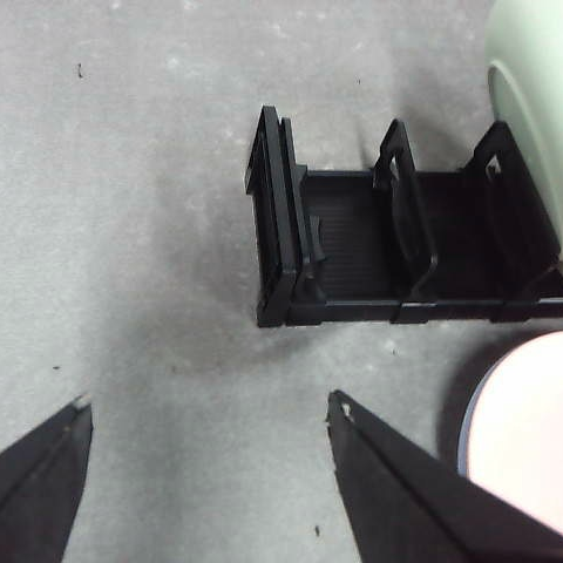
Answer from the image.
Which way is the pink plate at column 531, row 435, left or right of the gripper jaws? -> Hmm, right.
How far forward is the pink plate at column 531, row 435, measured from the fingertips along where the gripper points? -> Roughly 17.3 cm ahead of the tips.
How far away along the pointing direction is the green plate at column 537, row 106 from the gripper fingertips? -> 17.9 cm forward.
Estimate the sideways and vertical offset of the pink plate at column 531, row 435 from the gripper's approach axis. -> Move 19.8 cm to the right and 13.5 cm down.
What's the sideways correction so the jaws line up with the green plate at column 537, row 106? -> That's 16.3 cm to the right.
